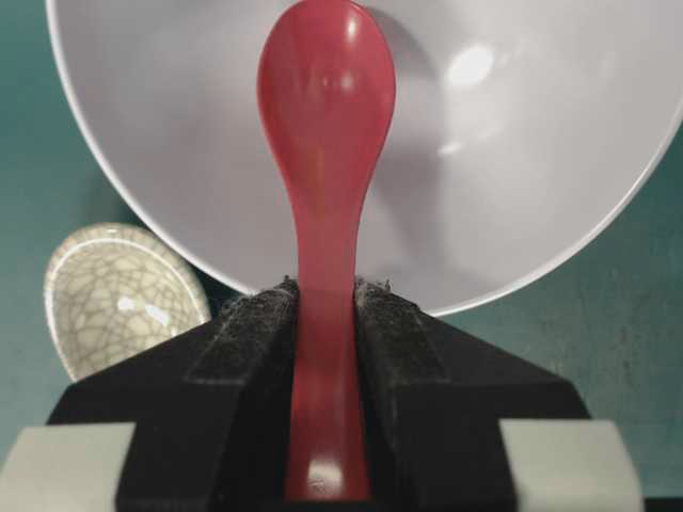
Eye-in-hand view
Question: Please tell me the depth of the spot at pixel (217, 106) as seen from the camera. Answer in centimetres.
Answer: 20.7 cm

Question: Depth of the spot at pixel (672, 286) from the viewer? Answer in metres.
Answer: 0.236 m

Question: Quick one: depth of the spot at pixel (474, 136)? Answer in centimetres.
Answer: 20.7 cm

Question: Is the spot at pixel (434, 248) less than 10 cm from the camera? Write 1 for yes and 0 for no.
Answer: 0

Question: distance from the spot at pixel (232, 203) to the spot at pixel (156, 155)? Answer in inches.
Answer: 1.0 in

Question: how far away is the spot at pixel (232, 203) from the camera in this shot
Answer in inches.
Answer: 7.8 in

